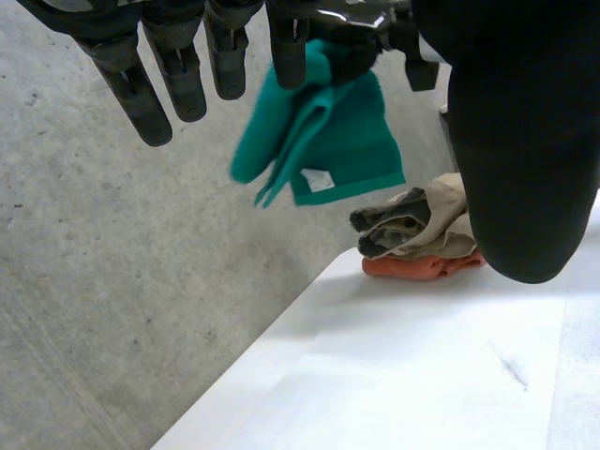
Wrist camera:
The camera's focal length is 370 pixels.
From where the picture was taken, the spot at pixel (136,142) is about 68 centimetres away.
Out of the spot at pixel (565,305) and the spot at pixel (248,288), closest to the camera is the spot at pixel (565,305).
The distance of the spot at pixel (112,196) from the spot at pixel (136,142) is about 12 centimetres.
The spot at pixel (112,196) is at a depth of 63 centimetres.
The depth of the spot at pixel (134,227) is 65 centimetres.
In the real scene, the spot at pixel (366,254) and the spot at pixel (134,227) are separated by 41 centimetres, point to point.
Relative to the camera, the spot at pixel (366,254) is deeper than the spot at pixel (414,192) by 11 centimetres.
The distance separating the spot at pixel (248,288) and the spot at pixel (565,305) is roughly 55 centimetres.
